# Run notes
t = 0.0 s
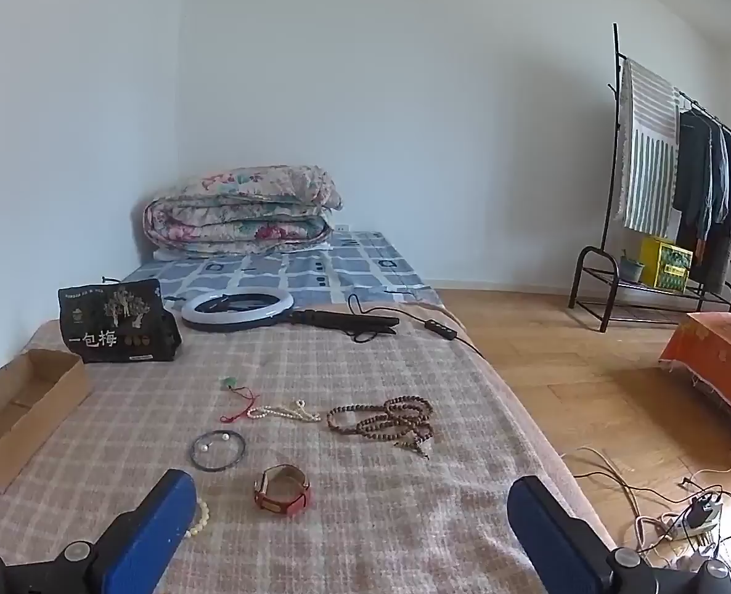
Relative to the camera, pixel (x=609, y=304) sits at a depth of 1.63 meters.
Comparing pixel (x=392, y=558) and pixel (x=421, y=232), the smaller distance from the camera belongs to pixel (x=392, y=558).
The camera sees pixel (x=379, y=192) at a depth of 1.87 meters.
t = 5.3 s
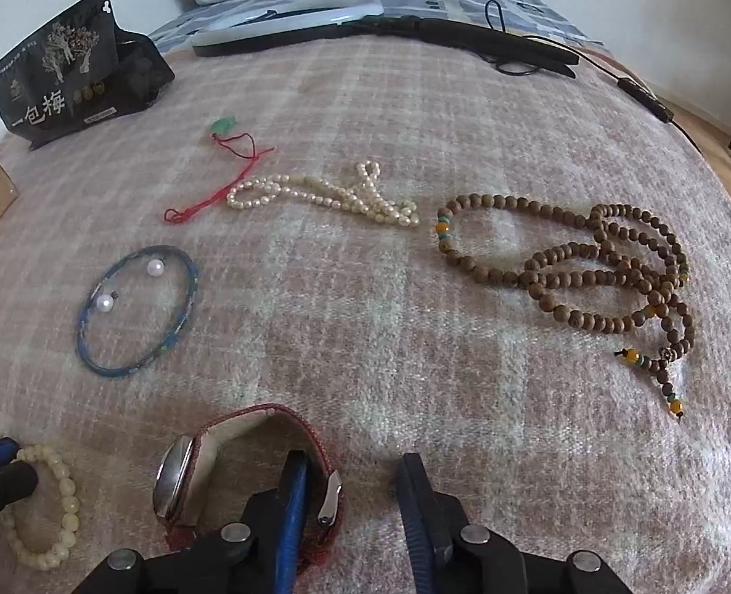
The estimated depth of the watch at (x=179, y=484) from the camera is 0.10 meters.
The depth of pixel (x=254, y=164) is 0.21 meters.
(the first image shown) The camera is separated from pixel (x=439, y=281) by 2.08 meters.
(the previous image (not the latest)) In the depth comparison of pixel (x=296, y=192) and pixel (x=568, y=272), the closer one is pixel (x=296, y=192).
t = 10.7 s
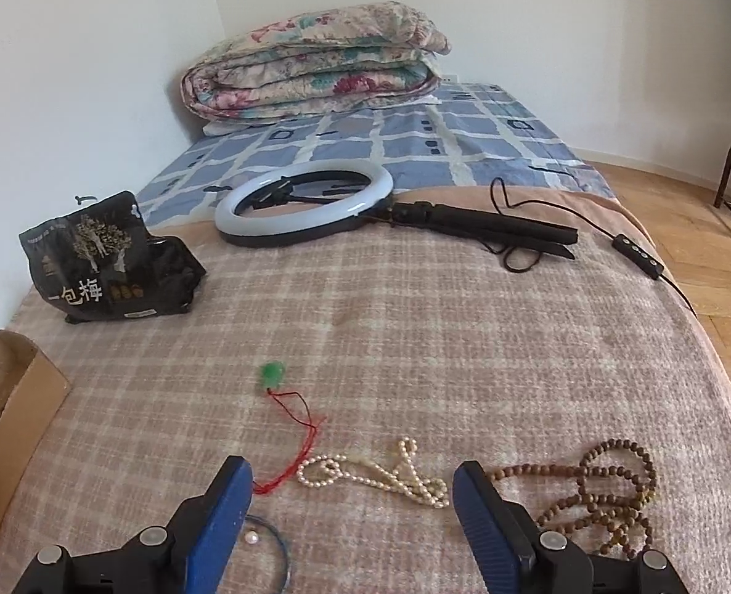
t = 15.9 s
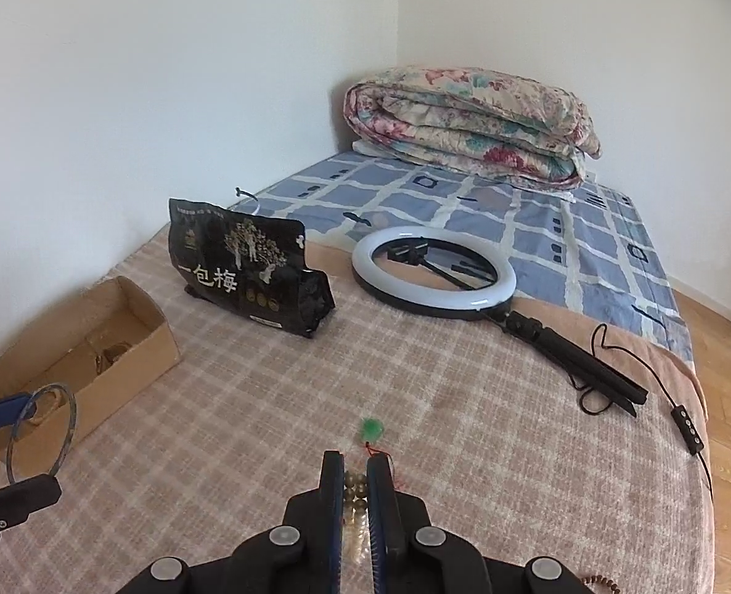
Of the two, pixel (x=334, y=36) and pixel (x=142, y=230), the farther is pixel (x=334, y=36).
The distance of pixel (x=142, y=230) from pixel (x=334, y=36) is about 0.83 meters.
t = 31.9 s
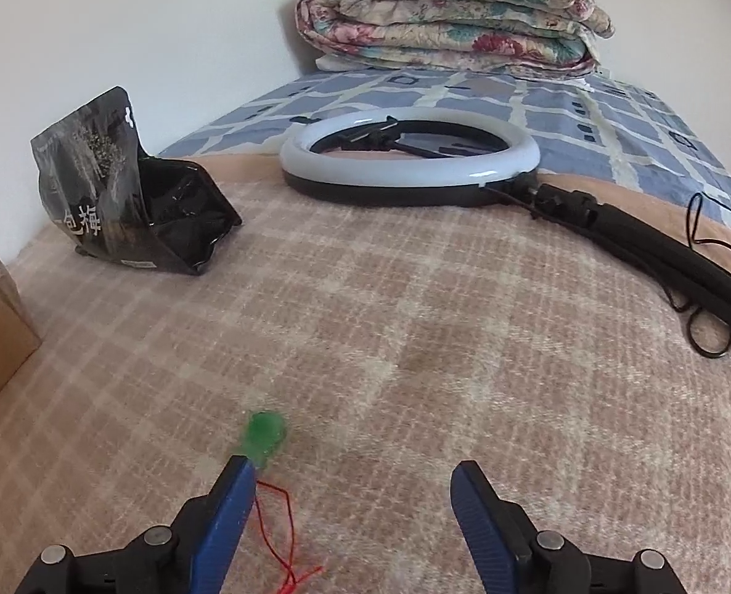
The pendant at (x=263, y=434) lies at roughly 0.16 meters from the camera.
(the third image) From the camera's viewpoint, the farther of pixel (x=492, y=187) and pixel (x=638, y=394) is pixel (x=492, y=187).
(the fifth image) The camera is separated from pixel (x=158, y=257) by 0.25 meters.
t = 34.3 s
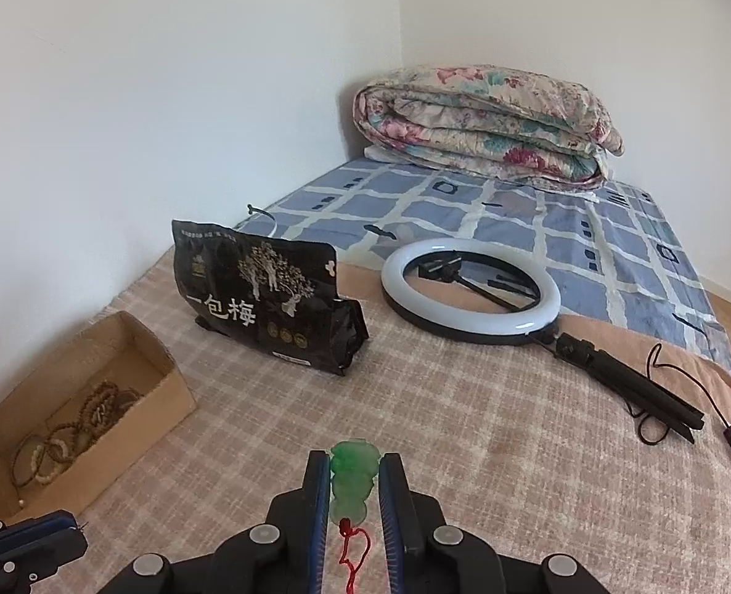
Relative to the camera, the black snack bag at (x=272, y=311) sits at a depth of 0.39 meters.
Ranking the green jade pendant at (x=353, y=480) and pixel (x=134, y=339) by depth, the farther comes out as pixel (x=134, y=339).
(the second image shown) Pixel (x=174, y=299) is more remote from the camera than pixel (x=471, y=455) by 0.04 meters.
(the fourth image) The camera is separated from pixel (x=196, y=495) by 0.28 meters.
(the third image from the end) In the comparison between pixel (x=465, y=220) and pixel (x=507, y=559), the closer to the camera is pixel (x=507, y=559).
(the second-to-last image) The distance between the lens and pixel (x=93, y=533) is 0.12 meters.
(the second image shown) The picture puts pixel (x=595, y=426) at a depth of 0.12 meters.
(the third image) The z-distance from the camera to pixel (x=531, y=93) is 1.30 meters.
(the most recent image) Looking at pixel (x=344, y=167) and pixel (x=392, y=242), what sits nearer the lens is pixel (x=392, y=242).
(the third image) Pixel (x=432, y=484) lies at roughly 0.21 meters from the camera.
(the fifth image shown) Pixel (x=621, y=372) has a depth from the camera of 0.16 meters.
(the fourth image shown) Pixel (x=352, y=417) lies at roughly 0.36 meters from the camera.
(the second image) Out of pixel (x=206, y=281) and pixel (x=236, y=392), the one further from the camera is pixel (x=206, y=281).
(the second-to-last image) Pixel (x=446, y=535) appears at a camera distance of 0.12 meters.
